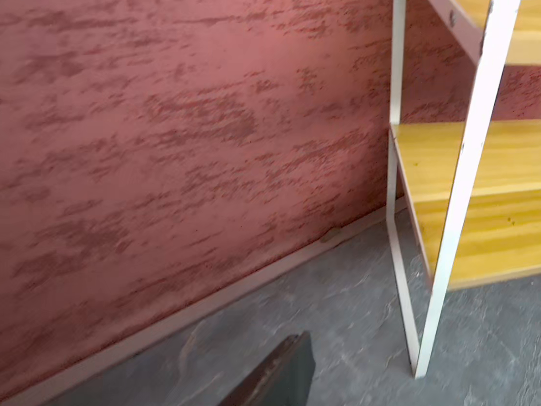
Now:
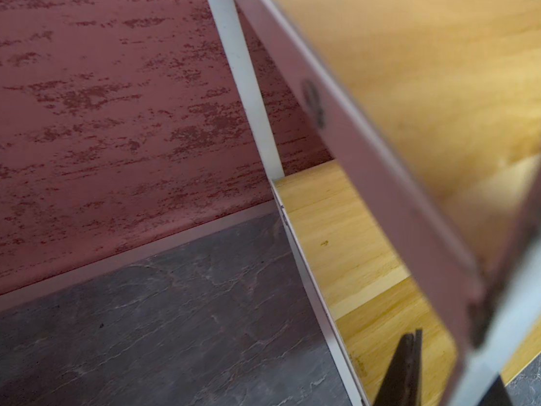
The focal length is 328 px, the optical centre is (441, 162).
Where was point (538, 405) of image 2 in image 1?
out of view
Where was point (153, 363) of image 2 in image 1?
out of view
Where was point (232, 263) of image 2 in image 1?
out of view
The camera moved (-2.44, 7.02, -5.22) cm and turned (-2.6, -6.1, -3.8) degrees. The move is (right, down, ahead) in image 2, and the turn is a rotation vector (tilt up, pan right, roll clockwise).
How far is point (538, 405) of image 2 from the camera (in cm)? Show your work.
Same point in image 1: out of view, so can't triangulate
Depth by eye ≈ 31.4 cm
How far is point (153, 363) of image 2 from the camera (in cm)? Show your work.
Same point in image 1: out of view, so can't triangulate
Depth by eye ≈ 29.7 cm
